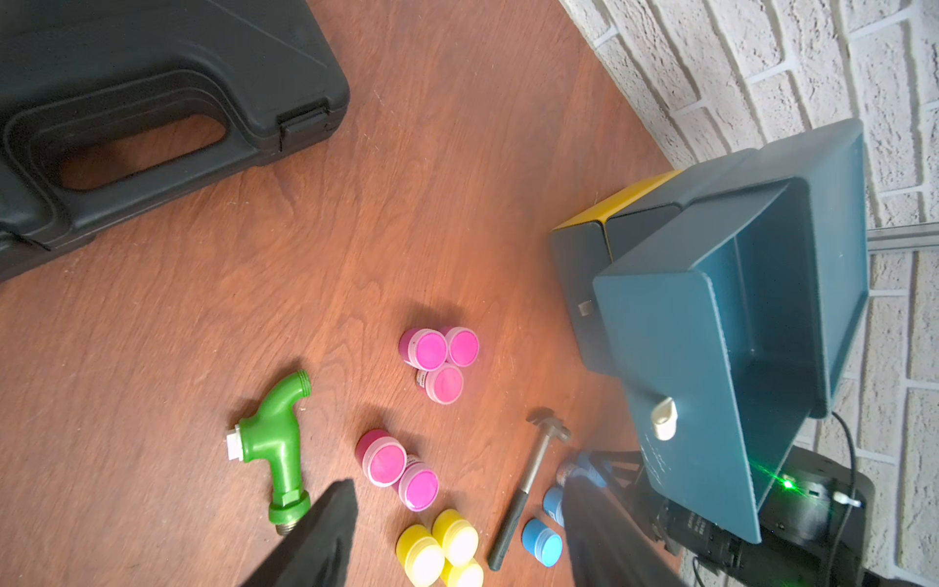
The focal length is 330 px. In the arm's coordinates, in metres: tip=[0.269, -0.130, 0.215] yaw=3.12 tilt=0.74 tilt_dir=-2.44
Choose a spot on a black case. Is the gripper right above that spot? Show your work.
Black case: at (112, 68)
Going straight down, the gripper lands at: (317, 368)
Gap right in the picture ≈ -0.100 m
Gap up in the picture ≈ 0.154 m
Picture right, in the arm's axes = (cos(yaw), sin(yaw)) = (cos(3.12), sin(3.12)) = (-1.000, 0.022)
Picture up, in the arm's axes = (-sin(yaw), cos(yaw)) = (-0.022, -1.000)
Move = gap right × picture right + gap up × picture up = -0.100 × (-1.000, 0.022) + 0.154 × (-0.022, -1.000) = (0.097, -0.156) m
Target = tip + move = (0.269, -0.130) + (0.097, -0.156) = (0.366, -0.286) m
Length of the move = √(0.097² + (-0.156)²) = 0.184 m
Lined up (within 0.02 m)? 0.184 ≥ 0.02, so no
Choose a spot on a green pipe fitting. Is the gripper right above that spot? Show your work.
Green pipe fitting: at (265, 435)
Going straight down, the gripper lands at: (317, 368)
Gap right in the picture ≈ -0.037 m
Gap up in the picture ≈ -0.035 m
Picture right, in the arm's axes = (cos(yaw), sin(yaw)) = (cos(3.12), sin(3.12)) = (-1.000, 0.022)
Picture up, in the arm's axes = (-sin(yaw), cos(yaw)) = (-0.022, -1.000)
Move = gap right × picture right + gap up × picture up = -0.037 × (-1.000, 0.022) + (-0.035) × (-0.022, -1.000) = (0.038, 0.034) m
Target = tip + move = (0.269, -0.130) + (0.038, 0.034) = (0.307, -0.096) m
Length of the move = √(0.038² + 0.034²) = 0.051 m
Lined up (within 0.02 m)? 0.051 ≥ 0.02, so no
